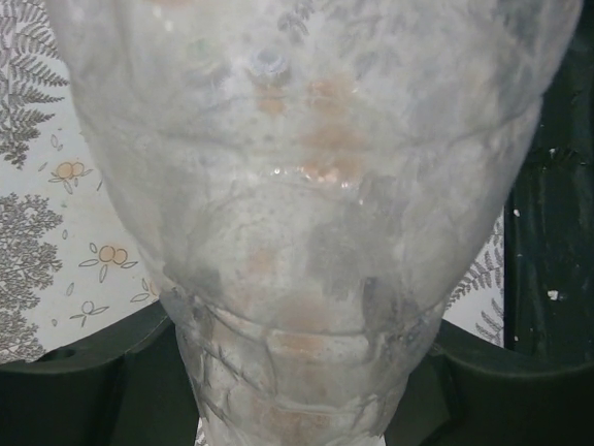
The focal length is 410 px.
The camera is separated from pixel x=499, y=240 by 24 cm.
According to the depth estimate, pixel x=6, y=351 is 22 cm from the camera.
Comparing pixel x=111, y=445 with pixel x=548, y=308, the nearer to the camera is pixel x=111, y=445.
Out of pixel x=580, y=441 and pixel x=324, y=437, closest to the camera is pixel x=580, y=441.
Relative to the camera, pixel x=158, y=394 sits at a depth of 9 cm.
